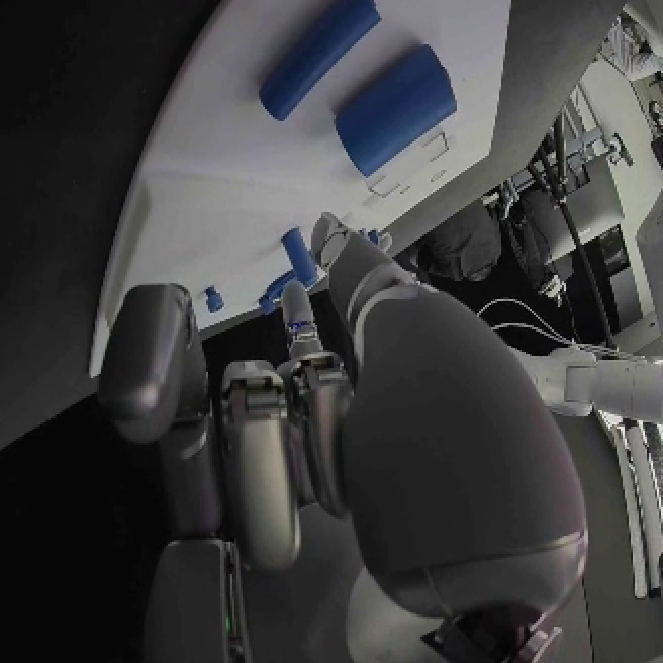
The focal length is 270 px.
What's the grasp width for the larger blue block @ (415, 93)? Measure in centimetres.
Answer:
That'd be about 3.2 cm.
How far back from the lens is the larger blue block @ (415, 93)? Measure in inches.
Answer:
4.3 in, roughly.
